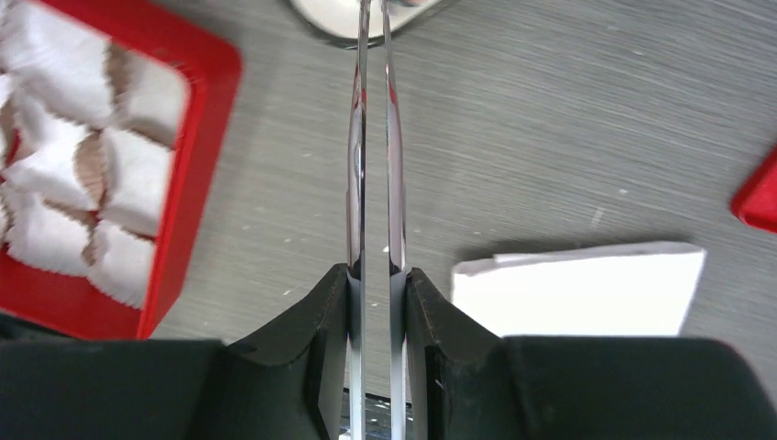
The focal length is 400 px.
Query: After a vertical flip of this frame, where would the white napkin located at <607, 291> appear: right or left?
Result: right
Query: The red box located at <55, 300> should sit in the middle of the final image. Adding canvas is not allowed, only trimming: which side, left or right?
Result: right
